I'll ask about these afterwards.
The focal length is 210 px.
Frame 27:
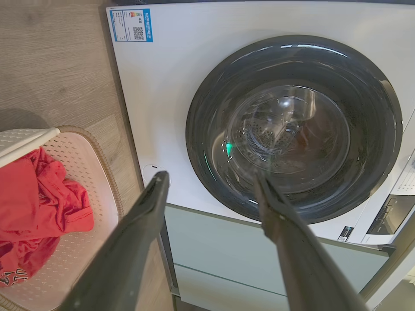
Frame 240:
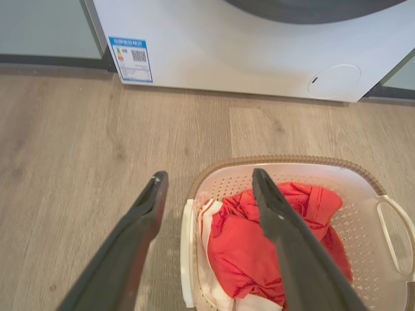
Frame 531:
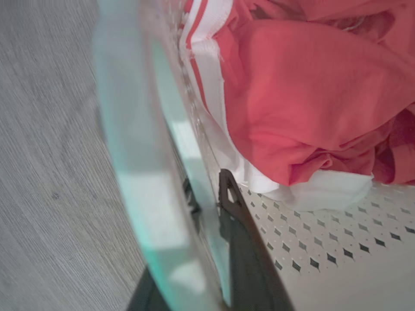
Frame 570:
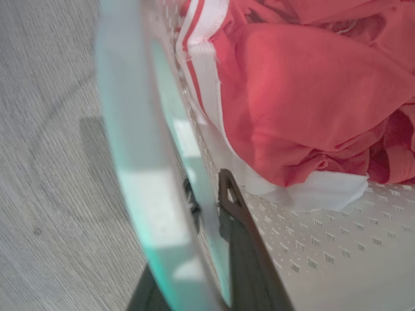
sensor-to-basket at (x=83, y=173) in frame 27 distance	435 millimeters
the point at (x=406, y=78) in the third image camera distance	114 millimeters
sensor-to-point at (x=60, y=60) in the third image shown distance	268 millimeters
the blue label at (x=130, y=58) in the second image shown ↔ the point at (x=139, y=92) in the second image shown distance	109 millimeters
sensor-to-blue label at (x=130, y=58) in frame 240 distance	420 millimeters
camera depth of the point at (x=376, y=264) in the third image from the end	294 millimeters
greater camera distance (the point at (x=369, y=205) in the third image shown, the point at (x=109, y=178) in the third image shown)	the point at (x=109, y=178) in the third image shown
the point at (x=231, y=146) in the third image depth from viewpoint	132 millimeters
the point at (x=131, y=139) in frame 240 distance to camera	467 millimeters
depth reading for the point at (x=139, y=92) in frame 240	520 millimeters
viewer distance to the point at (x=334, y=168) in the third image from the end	316 millimeters
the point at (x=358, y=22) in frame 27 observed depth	340 millimeters
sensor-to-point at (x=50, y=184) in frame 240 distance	415 millimeters
